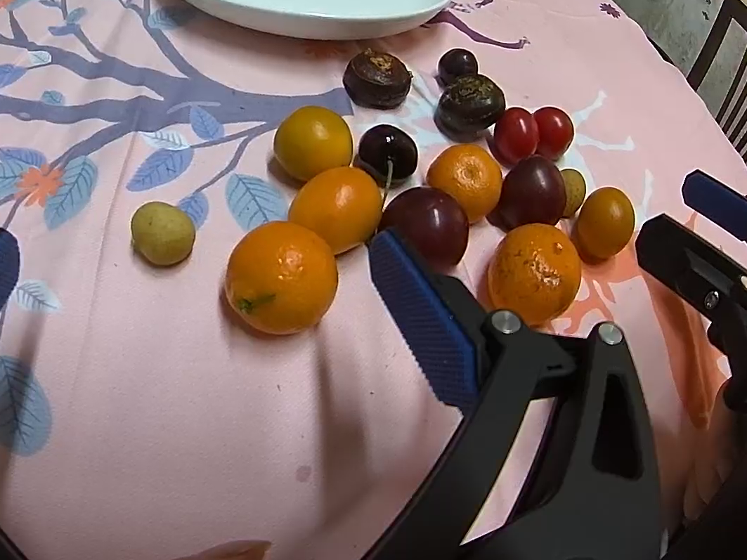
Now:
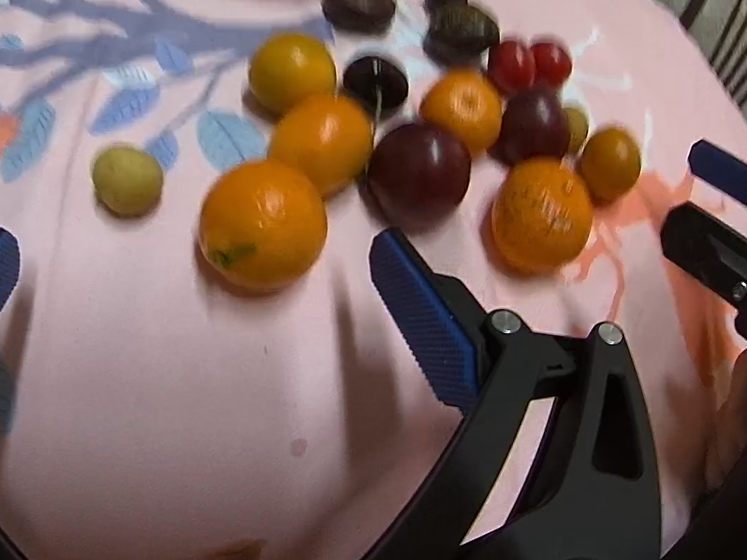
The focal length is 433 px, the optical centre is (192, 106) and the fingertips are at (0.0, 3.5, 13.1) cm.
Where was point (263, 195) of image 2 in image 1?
[284, 252]
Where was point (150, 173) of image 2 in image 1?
[184, 229]
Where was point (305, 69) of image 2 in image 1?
[325, 141]
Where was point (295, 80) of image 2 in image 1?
[316, 151]
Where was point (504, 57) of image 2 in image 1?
[510, 126]
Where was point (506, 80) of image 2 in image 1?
[509, 149]
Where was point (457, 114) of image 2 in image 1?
[460, 183]
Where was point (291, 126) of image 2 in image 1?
[311, 192]
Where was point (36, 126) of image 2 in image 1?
[78, 180]
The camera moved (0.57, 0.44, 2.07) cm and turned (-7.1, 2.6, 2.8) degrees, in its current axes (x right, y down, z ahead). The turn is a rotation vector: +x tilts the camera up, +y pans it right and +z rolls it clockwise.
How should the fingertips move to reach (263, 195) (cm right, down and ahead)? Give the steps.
In image 1: (284, 252)
Lens distortion: small
Corrected for the turn = (284, 252) rotated by (7.1, -2.6, -2.8) degrees = (266, 189)
Shift in y = 189 − 195 = -6 px, too small to triangulate
Depth by eye ≈ 11.9 cm
Right of the camera = (x − centre x) × depth / focal length = (263 − 192) × 11.9 / 433 = 2.0 cm
Down from the camera = (y − centre y) × depth / focal length = (195 − 106) × 11.9 / 433 = 2.4 cm
From the fingertips = (right, down, depth) − fingertips = (2.0, 2.4, 11.9) − (0.0, 3.5, 13.1) = (2.0, -1.1, -1.2) cm
Between the fingers? maybe
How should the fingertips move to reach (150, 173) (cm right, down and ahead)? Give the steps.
In image 1: (184, 229)
Lens distortion: small
Corrected for the turn = (184, 229) rotated by (7.1, -2.6, -2.8) degrees = (169, 174)
Shift in x = 169 − 150 = 19 px
Pixels from centre = 169 − 192 = -23 px
Depth = (focal length × move right − pixels from centre × move ahead) / shift = (433 × 0.57 − (-23) × 2.07) / 19 = (246.81 − (-47.61)) / 19 = 294.42 / 19 = 15.5 cm
Right of the camera = (x − centre x) × depth / focal length = (150 − 192) × 15.5 / 433 = -1.5 cm
Down from the camera = (y − centre y) × depth / focal length = (173 − 106) × 15.5 / 433 = 2.4 cm
From the fingertips = (right, down, depth) − fingertips = (-1.5, 2.4, 15.5) − (0.0, 3.5, 13.1) = (-1.5, -1.1, 2.4) cm
Between the fingers? no
